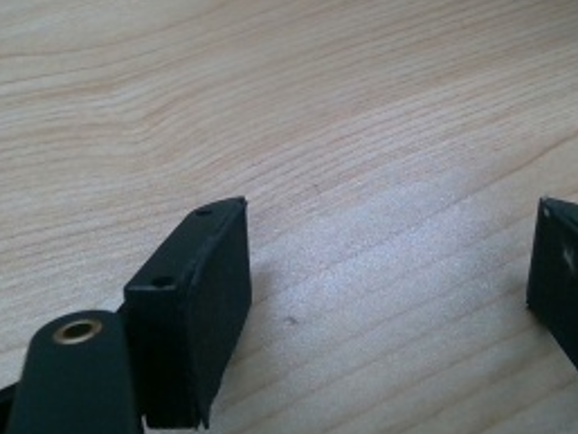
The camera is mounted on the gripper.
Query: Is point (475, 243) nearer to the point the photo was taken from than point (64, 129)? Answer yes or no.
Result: yes
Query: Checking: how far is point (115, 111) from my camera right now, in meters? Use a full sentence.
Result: The camera sees point (115, 111) at a depth of 0.141 metres.
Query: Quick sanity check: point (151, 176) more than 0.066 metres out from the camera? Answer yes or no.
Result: yes
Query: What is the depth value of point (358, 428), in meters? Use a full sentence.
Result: Relative to the camera, point (358, 428) sits at a depth of 0.097 metres.
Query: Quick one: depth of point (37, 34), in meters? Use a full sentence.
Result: The camera is separated from point (37, 34) by 0.159 metres.
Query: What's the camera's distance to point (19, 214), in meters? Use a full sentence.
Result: The camera's distance to point (19, 214) comes out to 0.127 metres.
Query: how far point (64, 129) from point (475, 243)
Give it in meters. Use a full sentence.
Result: The straight-line distance between point (64, 129) and point (475, 243) is 0.113 metres.
